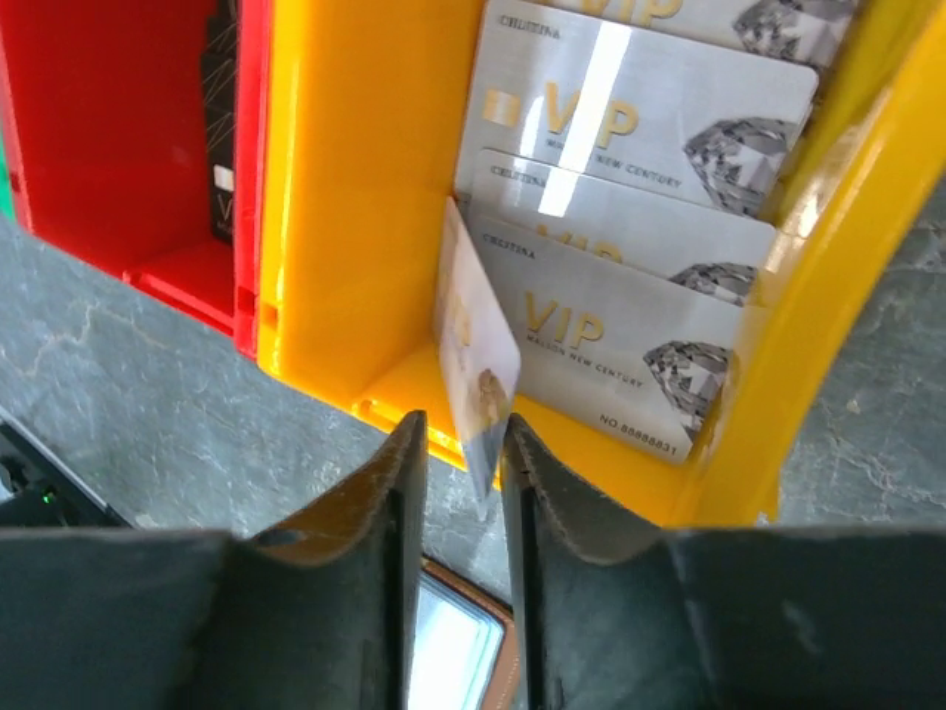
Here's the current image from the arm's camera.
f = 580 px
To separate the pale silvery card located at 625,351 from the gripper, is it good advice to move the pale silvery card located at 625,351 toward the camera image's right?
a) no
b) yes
b
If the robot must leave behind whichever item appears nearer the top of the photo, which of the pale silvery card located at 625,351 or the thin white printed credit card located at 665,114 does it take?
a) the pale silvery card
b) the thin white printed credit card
a
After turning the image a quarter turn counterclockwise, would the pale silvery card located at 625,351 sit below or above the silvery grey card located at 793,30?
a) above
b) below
b
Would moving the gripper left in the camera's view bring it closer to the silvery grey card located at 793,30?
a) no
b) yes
a
